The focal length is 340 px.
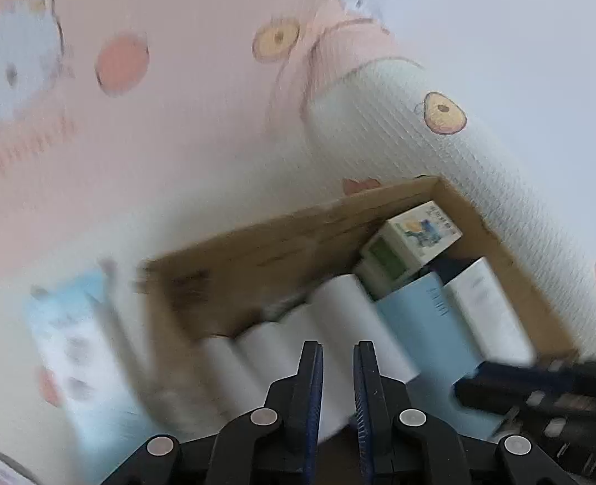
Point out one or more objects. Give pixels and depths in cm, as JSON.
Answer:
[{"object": "open cardboard box", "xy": [505, 259], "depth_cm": 25.8}, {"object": "green-and-white carton", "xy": [411, 239], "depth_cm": 24.2}, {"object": "light blue LUCKY notebook", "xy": [422, 322], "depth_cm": 22.2}, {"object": "light blue packet", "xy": [77, 339], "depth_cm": 23.6}]

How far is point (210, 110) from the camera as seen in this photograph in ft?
1.50

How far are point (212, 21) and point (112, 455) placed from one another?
49.1 centimetres

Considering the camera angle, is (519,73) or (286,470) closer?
(286,470)

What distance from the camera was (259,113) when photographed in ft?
1.49

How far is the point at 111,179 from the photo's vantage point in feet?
1.26

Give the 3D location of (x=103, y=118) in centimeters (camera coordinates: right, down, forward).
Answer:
(-24.6, -15.5, 35.6)

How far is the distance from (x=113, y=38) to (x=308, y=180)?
317mm

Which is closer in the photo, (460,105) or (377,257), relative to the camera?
(377,257)

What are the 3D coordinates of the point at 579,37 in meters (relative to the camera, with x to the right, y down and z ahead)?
(0.312, -0.252, 0.241)

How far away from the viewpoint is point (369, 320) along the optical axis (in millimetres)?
224

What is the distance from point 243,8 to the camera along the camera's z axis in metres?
0.39

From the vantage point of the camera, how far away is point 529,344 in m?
0.24

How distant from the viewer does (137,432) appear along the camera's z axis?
215 millimetres

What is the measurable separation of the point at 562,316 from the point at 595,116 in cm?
23.9

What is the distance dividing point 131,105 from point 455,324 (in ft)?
1.42

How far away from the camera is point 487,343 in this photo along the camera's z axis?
227 mm

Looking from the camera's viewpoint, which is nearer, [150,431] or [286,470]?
[286,470]
